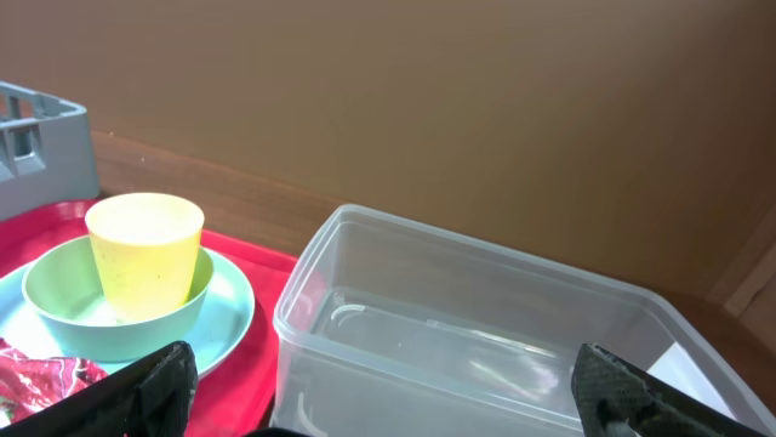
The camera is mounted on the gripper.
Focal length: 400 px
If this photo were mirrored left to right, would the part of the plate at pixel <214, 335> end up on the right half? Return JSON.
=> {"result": "yes"}
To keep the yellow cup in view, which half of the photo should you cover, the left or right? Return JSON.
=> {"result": "right"}
